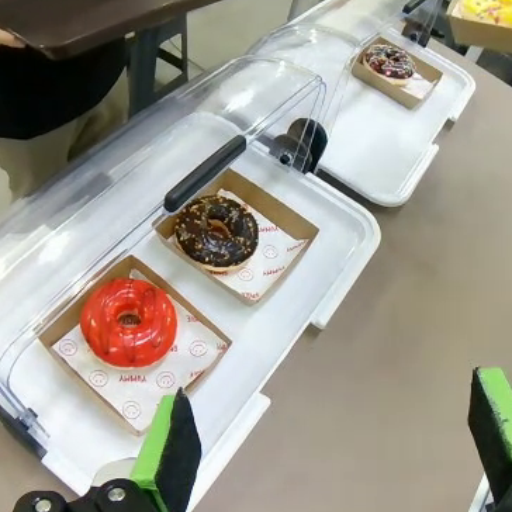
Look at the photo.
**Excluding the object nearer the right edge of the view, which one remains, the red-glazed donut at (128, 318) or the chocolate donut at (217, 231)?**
The red-glazed donut

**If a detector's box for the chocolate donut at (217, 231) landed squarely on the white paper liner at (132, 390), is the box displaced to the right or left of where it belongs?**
Left

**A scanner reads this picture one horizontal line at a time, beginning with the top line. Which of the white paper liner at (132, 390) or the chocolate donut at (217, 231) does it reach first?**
The chocolate donut

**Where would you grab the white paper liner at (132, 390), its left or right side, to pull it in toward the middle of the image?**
Right

